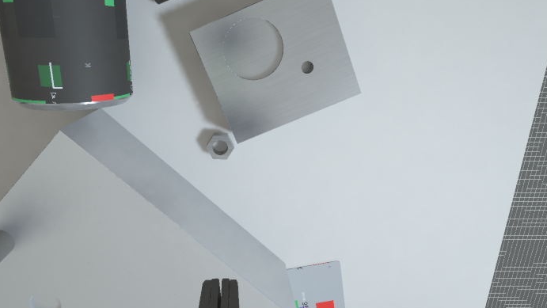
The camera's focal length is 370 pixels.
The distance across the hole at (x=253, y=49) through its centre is 4.1 cm.
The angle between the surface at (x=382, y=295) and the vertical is 90°.
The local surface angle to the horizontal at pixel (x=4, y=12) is 36°.
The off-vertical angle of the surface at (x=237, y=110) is 90°.
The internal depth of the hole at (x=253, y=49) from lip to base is 0.4 cm.
